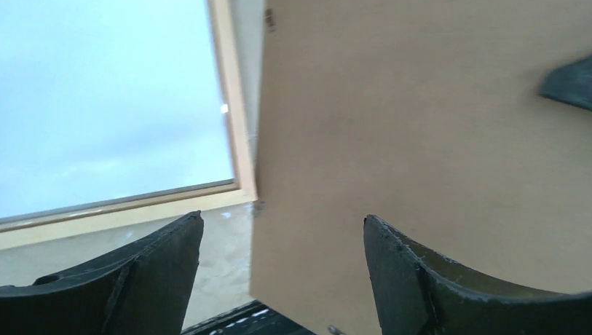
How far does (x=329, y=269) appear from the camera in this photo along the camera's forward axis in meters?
0.283

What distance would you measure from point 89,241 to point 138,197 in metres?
0.062

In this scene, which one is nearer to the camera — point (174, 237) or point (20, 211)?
point (174, 237)

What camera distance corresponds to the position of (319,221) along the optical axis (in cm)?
29.0

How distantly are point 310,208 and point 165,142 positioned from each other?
0.518 ft

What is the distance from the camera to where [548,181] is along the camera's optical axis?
0.169m

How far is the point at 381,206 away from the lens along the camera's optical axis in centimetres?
24.4

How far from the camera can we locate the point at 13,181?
28.0 centimetres

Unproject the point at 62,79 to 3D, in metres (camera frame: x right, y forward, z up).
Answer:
(-0.210, 0.281, 0.079)

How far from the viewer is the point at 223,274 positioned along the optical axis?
348 millimetres

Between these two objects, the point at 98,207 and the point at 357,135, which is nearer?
the point at 357,135

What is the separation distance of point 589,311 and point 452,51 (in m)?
0.198

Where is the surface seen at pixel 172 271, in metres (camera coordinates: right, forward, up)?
(-0.043, 0.110, -0.037)

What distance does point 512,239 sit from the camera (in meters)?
0.183

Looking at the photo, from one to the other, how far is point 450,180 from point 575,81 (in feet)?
0.272

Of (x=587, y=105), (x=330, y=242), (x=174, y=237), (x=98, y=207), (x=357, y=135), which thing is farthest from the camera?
(x=98, y=207)

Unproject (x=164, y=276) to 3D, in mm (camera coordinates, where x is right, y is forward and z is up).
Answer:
(-43, 103, -36)

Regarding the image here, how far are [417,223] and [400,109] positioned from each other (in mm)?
84

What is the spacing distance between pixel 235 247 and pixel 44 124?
215mm

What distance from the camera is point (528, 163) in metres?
0.175

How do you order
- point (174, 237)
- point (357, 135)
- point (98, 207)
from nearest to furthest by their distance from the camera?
point (174, 237) → point (357, 135) → point (98, 207)

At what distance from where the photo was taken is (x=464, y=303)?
0.196 feet

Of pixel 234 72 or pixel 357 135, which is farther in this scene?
pixel 234 72
